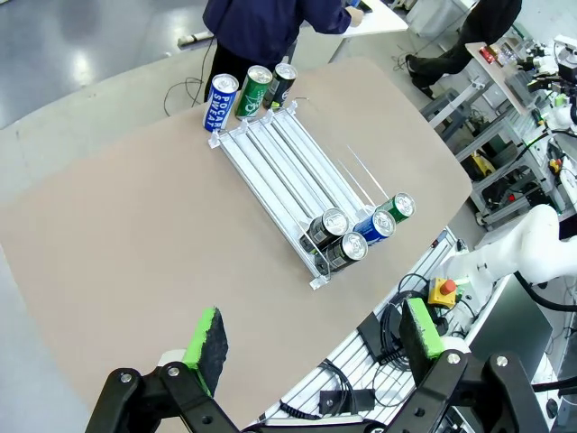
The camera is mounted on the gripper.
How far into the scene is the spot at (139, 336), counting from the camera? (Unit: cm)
About 48.5 centimeters

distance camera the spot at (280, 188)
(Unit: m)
About 0.683 meters

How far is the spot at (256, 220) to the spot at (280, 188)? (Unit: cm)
About 9.1 centimeters

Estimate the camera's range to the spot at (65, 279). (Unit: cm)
About 46.8 centimeters

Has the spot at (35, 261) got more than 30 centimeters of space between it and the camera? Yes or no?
Yes

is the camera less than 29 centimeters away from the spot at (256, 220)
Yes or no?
No

